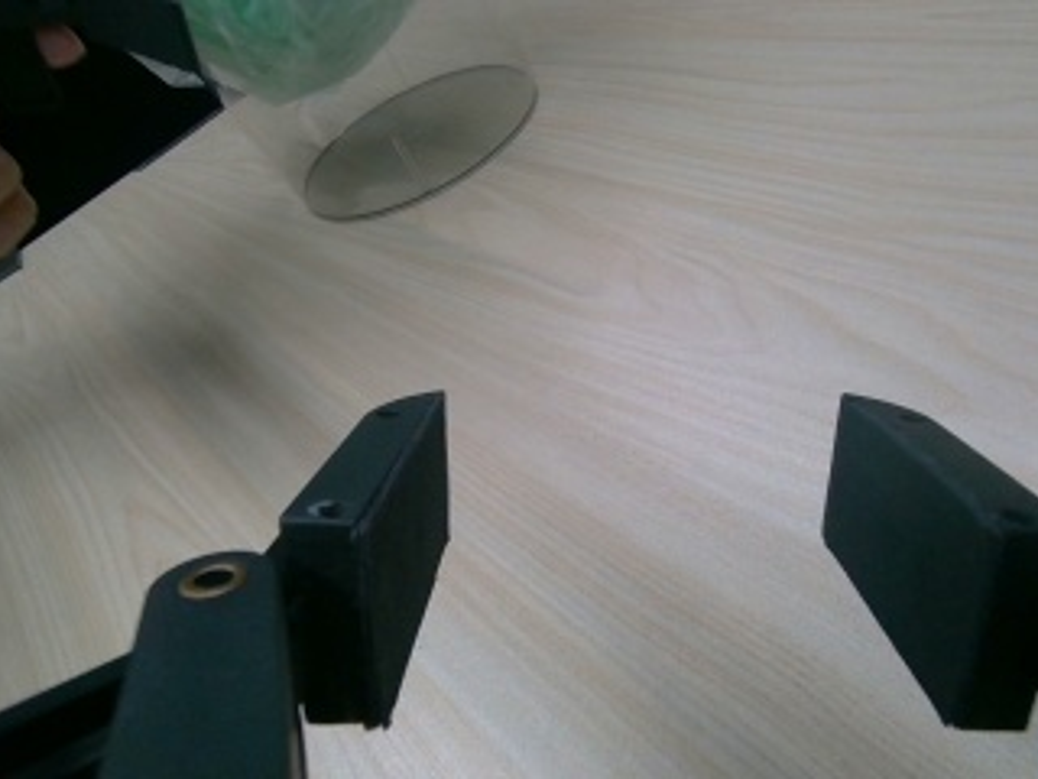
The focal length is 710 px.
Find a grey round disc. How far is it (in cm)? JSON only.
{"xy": [442, 124], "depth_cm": 38.7}
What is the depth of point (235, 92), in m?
0.318
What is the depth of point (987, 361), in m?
0.180
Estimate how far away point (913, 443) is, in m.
0.082
